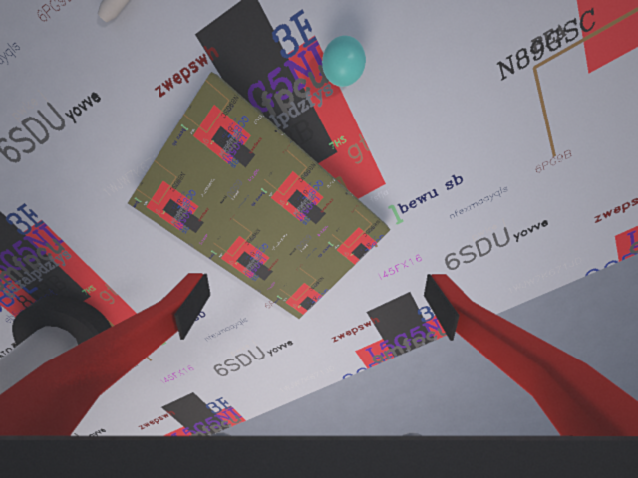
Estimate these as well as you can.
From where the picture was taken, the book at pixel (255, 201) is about 250 mm away.
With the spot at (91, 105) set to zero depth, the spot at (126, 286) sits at 67 mm.
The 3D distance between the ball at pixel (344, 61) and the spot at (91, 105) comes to 206 mm.
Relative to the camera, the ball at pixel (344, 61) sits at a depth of 196 mm.
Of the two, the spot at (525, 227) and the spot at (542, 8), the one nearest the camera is the spot at (542, 8).
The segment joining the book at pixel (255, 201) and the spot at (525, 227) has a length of 264 mm.
